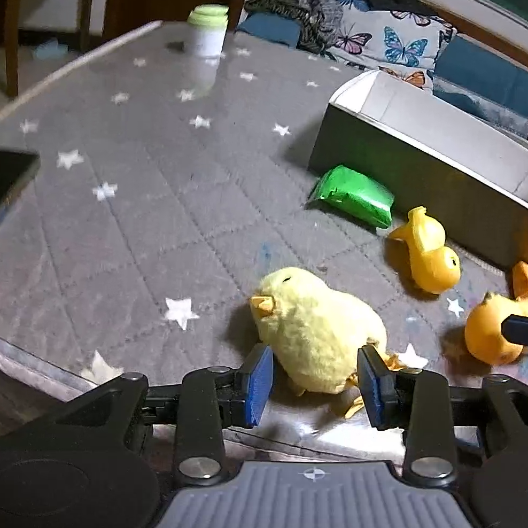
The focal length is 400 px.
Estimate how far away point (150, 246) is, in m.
0.26
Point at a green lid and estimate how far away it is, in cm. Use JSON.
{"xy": [204, 15], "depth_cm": 49.3}
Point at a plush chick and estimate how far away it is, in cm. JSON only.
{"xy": [314, 326], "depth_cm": 19.0}
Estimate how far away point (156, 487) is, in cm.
5.2
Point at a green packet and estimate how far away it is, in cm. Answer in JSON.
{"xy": [344, 189], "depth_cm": 32.7}
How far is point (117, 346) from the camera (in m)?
0.20
